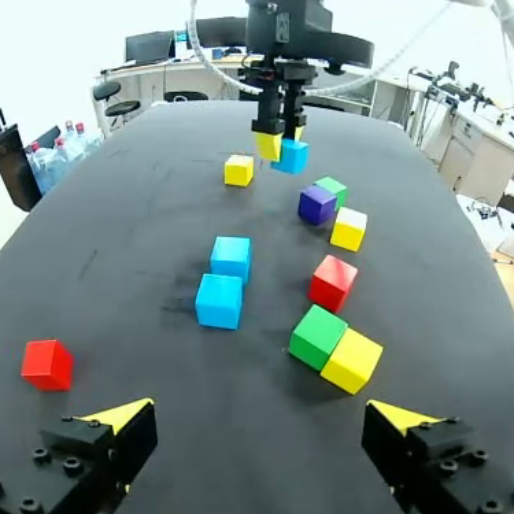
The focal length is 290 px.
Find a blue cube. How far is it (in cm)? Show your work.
Location: (219, 296)
Edge pixels: (216, 326), (222, 276)
Apparent size = √((222 − 216)² + (326 − 276)²) = 50 px
Actual size ≈ 3.9 cm
Distance from the camera = focal length × actual size / apparent size = 290 × 3.9 / 50 = 22.6 cm
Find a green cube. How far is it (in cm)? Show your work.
Location: (317, 335)
Edge pixels: (301, 361), (330, 312)
Apparent size = √((330 − 301)² + (361 − 312)²) = 57 px
Actual size ≈ 4.1 cm
Distance from the camera = focal length × actual size / apparent size = 290 × 4.1 / 57 = 20.9 cm
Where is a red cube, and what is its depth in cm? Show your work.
Location: (335, 276)
Edge pixels: (314, 275), (348, 292)
Apparent size = √((348 − 314)² + (292 − 275)²) = 38 px
Actual size ≈ 3.0 cm
Distance from the camera = focal length × actual size / apparent size = 290 × 3.0 / 38 = 22.9 cm
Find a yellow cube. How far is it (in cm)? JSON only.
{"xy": [352, 361], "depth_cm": 18.3}
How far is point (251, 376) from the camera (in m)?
0.205
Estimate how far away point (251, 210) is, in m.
0.324
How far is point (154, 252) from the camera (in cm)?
27.7
